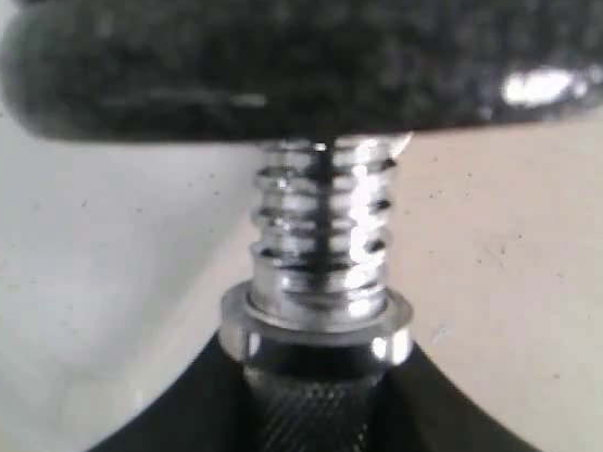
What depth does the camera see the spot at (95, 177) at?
0.14 metres.

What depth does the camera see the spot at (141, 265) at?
0.15 metres.

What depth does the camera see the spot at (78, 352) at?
0.15 metres.

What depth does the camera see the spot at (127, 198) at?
0.14 metres.

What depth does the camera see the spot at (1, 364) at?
0.15 metres.

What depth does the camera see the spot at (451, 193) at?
0.15 metres.

